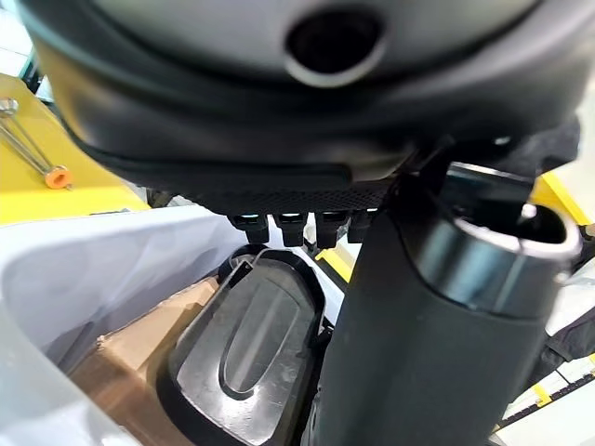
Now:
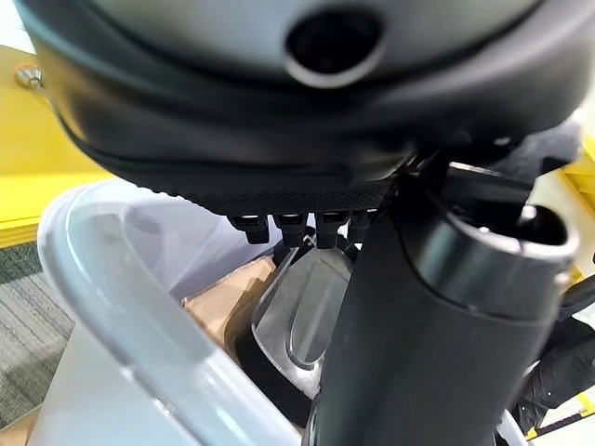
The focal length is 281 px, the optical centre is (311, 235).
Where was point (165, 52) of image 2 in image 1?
on the gripper
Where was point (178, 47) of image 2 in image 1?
on the gripper
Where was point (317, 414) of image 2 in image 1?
on the gripper
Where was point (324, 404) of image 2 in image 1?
on the gripper
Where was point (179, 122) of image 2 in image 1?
on the gripper
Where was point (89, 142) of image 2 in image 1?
on the gripper
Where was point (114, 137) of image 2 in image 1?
on the gripper
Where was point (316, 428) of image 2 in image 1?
on the gripper
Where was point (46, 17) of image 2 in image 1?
on the gripper
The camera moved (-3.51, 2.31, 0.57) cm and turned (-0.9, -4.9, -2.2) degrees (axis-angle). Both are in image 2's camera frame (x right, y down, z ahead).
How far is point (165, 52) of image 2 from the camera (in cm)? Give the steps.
In image 1: it moves with the camera, so can't triangulate
Depth by eye ≈ 4.4 cm
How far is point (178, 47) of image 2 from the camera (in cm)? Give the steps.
In image 1: it moves with the camera, so can't triangulate
Depth by eye ≈ 4.3 cm
